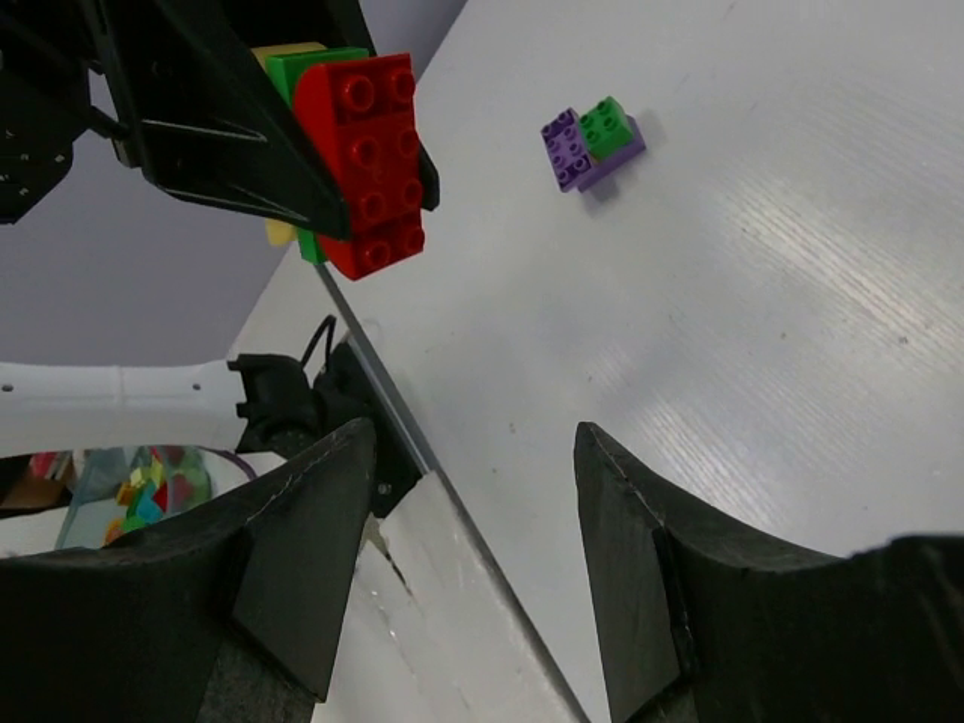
The green brick at (604, 127) stays put; if you carried the red lego at (353, 104) there, would you move it right or left across the image?
a) left b) right
Answer: b
The lighter purple curved brick at (564, 142): which way does the red lego at (353, 104) have to move to get there, right or left?
a) right b) left
Answer: a
Is the red lego at (353, 104) farther from or closer to the camera than the lighter purple curved brick at (564, 142)? State which.
a) closer b) farther
Answer: a
Would the robot find the lighter purple curved brick at (564, 142) too wide for its fingers, which open to 1 cm?
a) No b) Yes
Answer: b
Considering only width, is the green brick at (604, 127) too wide to pass between fingers opened to 1.9 cm?
a) Yes b) No
Answer: a
